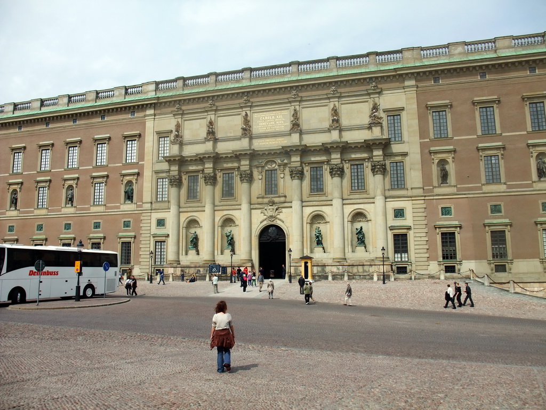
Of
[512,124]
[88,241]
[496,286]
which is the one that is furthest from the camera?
[88,241]

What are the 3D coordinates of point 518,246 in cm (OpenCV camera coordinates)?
(2124, 362, 4009)

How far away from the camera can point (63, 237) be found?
172ft

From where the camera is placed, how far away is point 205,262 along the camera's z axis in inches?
1865

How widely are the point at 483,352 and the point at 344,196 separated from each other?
3323 centimetres

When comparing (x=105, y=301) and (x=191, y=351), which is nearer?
(x=191, y=351)

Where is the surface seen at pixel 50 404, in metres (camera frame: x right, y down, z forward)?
(-3.61, 3.24, 7.53)

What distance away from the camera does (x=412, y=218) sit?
43344 millimetres

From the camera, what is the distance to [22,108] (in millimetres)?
58500

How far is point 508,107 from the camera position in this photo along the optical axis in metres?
42.6

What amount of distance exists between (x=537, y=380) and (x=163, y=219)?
44270mm

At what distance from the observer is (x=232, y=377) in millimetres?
9453

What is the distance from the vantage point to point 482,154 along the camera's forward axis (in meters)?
42.5

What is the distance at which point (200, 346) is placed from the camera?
43.8 feet

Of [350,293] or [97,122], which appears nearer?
[350,293]

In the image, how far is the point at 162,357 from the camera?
11555mm

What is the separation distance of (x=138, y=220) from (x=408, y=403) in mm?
46113

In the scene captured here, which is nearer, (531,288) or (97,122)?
(531,288)

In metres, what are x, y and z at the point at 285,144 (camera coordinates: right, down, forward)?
(1.29, -6.21, 47.56)

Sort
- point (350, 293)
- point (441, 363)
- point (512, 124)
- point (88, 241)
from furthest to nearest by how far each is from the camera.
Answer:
point (88, 241) > point (512, 124) > point (350, 293) > point (441, 363)

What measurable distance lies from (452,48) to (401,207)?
53.7ft

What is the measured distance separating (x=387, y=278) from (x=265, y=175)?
630 inches

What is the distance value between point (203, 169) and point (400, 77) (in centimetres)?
2208
